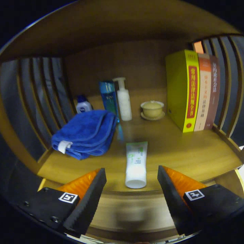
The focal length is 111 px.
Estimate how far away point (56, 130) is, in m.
0.319
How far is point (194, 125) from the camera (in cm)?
30.7
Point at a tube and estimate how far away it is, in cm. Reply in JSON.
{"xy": [136, 164], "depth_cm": 19.0}
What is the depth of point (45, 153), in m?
0.256
